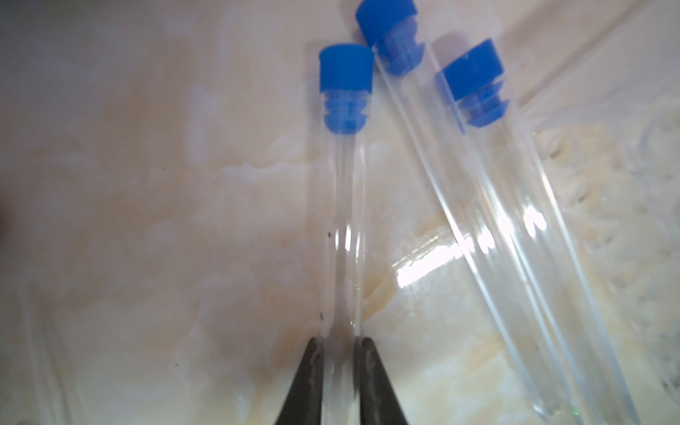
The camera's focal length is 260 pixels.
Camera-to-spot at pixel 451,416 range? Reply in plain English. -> Looks like 4.1 in.
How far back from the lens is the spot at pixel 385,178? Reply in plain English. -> About 3.4 in.
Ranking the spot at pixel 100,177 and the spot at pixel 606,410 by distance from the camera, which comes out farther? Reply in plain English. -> The spot at pixel 606,410, by depth.
